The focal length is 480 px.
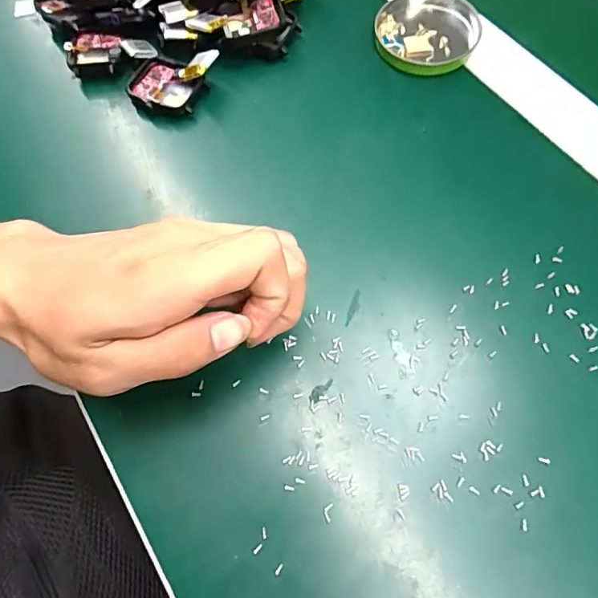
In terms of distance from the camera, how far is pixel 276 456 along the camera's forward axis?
22.2cm

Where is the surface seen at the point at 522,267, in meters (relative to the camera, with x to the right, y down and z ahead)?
(0.116, -0.016, 0.252)

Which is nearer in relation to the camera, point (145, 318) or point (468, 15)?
point (145, 318)

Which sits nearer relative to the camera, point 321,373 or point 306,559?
point 306,559

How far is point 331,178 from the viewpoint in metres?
0.292

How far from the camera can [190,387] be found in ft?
0.769

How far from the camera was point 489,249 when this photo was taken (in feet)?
0.845

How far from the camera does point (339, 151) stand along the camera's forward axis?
0.295 metres

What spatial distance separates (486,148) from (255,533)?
0.794ft

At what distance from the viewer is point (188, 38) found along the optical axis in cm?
29.9

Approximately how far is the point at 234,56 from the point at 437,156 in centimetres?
14.7

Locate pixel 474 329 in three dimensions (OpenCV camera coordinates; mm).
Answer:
(87, 15, 241)

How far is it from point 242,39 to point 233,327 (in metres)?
0.212

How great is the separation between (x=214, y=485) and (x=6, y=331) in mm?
113

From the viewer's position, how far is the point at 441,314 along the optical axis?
24.4 centimetres

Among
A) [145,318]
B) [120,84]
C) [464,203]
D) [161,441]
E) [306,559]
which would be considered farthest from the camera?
[120,84]

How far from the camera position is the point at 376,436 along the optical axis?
0.736ft

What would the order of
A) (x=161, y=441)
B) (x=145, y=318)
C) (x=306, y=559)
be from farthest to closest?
1. (x=161, y=441)
2. (x=306, y=559)
3. (x=145, y=318)

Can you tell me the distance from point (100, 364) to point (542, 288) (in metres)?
0.213

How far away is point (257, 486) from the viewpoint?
0.715ft

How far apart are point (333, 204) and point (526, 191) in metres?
0.108

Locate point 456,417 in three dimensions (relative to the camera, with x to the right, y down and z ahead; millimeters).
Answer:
(73, 55, 226)

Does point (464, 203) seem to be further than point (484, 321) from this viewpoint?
Yes
